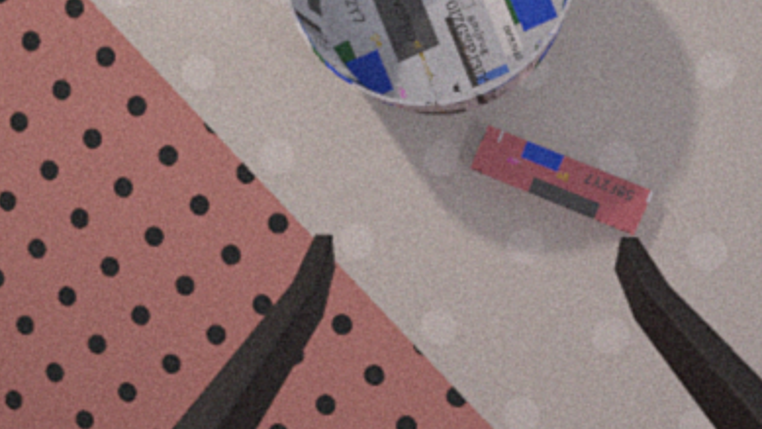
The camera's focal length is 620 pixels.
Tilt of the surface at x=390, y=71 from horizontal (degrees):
0°
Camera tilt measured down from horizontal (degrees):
78°
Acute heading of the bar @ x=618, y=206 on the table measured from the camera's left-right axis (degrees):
22°
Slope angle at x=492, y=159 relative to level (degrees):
0°
